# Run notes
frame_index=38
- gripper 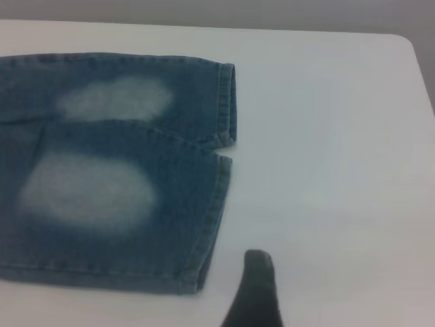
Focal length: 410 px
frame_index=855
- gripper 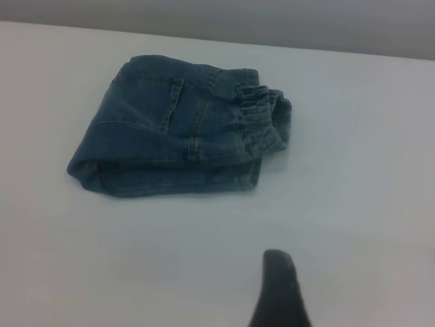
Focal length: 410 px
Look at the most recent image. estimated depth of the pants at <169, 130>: 0.55 meters.
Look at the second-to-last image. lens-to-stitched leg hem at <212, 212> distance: 0.49 meters.
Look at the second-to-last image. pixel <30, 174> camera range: 0.51 meters.
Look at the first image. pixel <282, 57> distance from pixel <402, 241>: 0.36 meters.
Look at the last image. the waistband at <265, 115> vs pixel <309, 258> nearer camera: Pixel <309, 258>.
